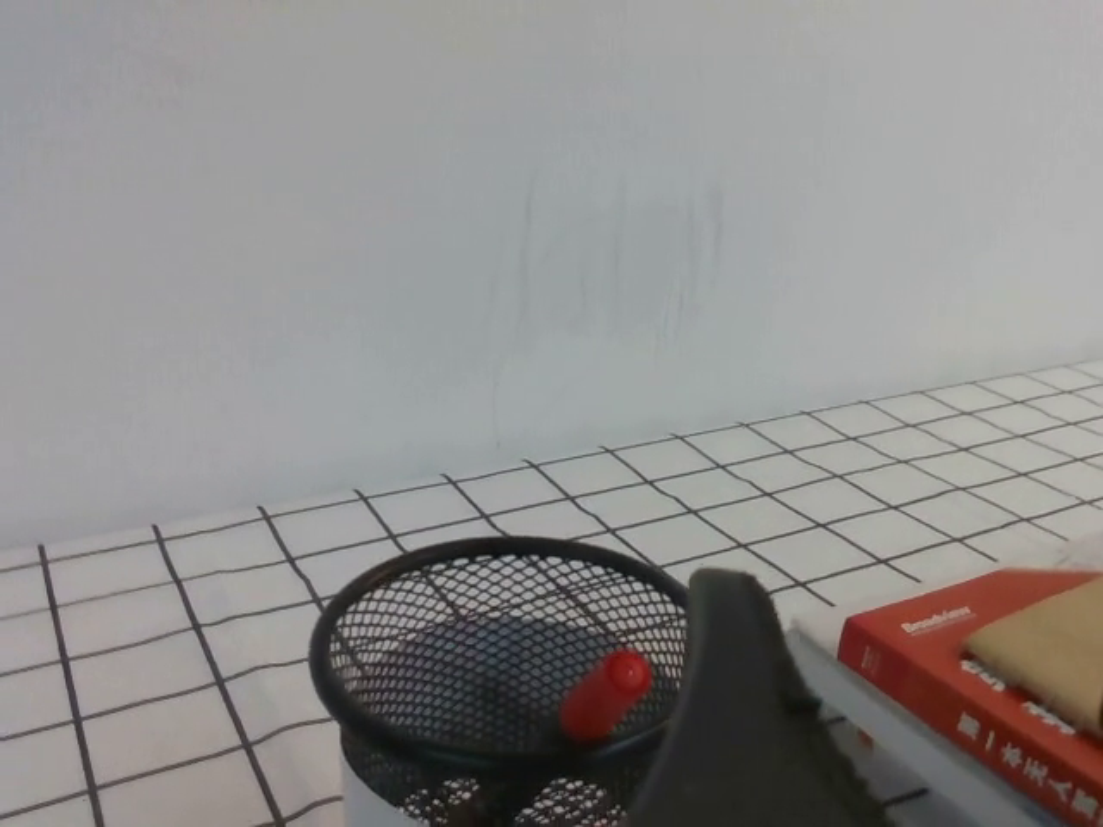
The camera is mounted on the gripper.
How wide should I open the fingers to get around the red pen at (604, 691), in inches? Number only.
0.4
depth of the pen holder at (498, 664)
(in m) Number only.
0.280
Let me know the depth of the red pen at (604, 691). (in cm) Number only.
19.8
